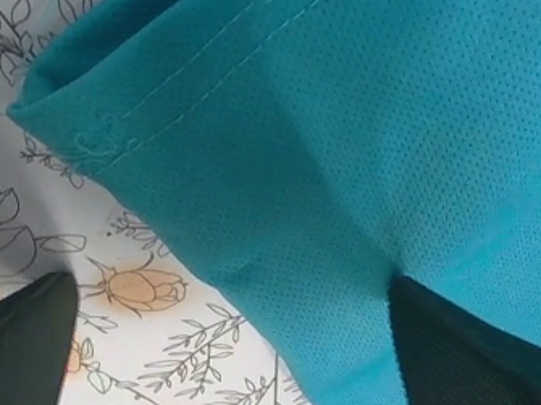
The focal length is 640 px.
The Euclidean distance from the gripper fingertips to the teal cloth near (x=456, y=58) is 2.8 in.
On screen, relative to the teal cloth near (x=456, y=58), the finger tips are lower.
